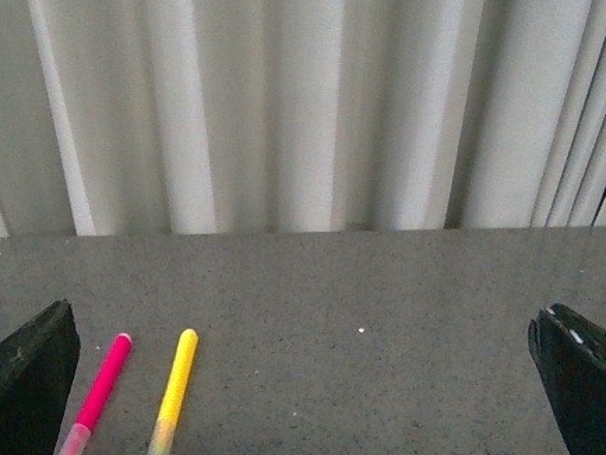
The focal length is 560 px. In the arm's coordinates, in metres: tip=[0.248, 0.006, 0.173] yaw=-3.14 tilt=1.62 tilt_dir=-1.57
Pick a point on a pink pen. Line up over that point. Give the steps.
Pink pen: at (94, 398)
Spot straight below the gripper: below the picture
Offset right in the picture: about -0.138 m
Offset up in the picture: about 0.234 m
Picture right, in the arm's axes = (cos(yaw), sin(yaw)) = (cos(-3.14), sin(-3.14)) = (-1.000, -0.002)
Picture up, in the arm's axes = (-sin(yaw), cos(yaw)) = (0.002, -1.000)
Move = offset right * picture right + offset up * picture up = -0.138 * (-1.000, -0.002) + 0.234 * (0.002, -1.000) = (0.138, -0.234) m
New position = tip + move = (0.248, 0.006) + (0.138, -0.234) = (0.386, -0.228) m
Length of the move = sqrt(0.138^2 + (-0.234)^2) = 0.272 m
Already lined up (within 0.02 m)? 0.272 >= 0.02, so no
